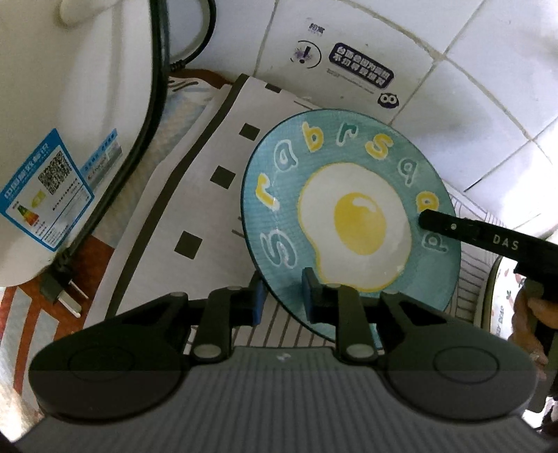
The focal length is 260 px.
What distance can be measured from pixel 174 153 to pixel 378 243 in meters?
0.167

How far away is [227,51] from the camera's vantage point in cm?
22.1

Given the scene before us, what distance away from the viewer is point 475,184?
25.6 centimetres

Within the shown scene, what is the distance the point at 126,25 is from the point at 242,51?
0.529 ft

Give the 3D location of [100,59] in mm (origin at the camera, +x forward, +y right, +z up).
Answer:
(80, -74, 67)

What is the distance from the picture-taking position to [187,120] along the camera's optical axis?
0.652 ft

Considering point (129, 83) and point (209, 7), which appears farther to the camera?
point (209, 7)

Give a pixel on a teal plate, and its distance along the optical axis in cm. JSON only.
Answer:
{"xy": [352, 220], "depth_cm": 18.5}

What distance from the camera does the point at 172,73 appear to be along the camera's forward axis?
221mm

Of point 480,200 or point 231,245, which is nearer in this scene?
point 231,245

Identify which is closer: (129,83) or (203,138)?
(129,83)

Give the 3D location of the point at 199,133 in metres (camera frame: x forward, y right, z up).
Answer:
(0.196, -0.057, 0.065)

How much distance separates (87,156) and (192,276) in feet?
0.312

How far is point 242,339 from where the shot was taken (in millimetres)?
147

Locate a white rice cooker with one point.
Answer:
(52,115)

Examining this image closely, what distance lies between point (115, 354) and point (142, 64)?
0.455ft

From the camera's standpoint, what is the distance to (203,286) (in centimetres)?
15.4

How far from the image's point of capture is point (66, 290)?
0.409ft

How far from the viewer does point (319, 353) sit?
0.061m
